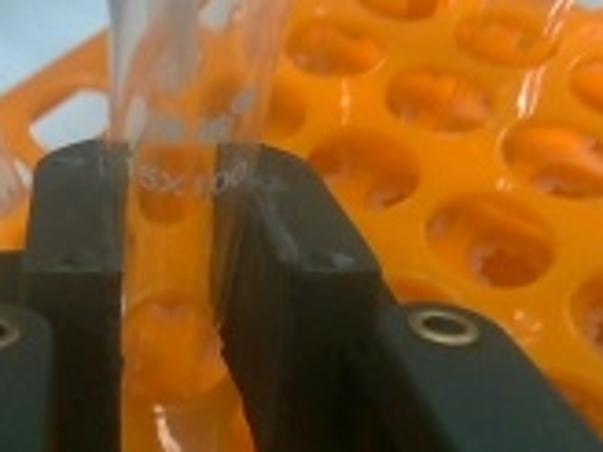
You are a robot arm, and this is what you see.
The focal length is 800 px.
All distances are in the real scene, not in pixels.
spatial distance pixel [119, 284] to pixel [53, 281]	0.6 centimeters
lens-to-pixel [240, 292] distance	9.0 centimeters
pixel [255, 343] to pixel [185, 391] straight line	1.5 centimeters
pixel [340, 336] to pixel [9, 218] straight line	6.6 centimeters
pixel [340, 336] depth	8.2 centimeters
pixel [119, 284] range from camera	7.6 centimeters
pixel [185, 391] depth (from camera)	9.6 centimeters
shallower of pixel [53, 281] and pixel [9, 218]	pixel [53, 281]
